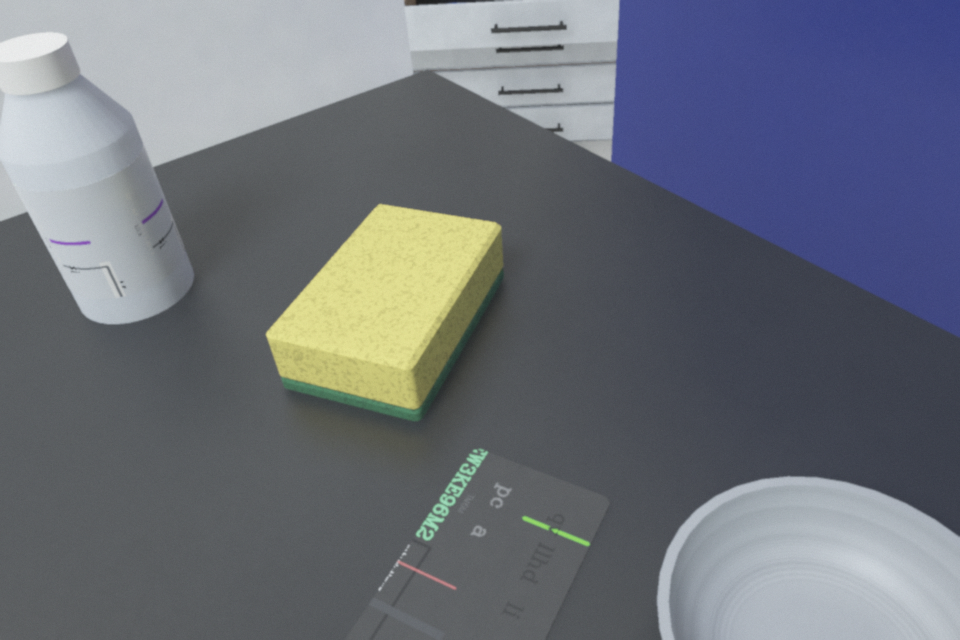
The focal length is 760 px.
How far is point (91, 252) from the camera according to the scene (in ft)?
1.072

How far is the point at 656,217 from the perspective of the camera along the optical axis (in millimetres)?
390

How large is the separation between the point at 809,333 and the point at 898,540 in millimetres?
112

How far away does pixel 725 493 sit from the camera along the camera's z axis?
0.229m

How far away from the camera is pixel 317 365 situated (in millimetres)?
293

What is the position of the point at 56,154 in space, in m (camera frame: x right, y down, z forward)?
(-0.167, -0.065, 0.299)

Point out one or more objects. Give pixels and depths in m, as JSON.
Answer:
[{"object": "bottle", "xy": [88, 184], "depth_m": 0.309}]

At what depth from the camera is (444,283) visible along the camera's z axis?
12.17 inches

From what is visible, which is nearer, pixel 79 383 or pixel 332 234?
pixel 79 383

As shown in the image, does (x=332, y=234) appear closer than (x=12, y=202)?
Yes

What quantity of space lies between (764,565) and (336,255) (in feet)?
0.677

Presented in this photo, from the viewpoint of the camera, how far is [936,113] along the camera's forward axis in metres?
0.482

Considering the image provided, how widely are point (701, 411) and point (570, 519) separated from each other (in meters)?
0.071

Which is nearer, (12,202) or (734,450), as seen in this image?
(734,450)

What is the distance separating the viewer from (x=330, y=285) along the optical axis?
313mm

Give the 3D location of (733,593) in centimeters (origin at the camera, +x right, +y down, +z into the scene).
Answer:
(7.6, 8.2, 22.7)

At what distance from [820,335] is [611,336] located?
0.283 feet

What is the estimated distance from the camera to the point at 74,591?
248mm
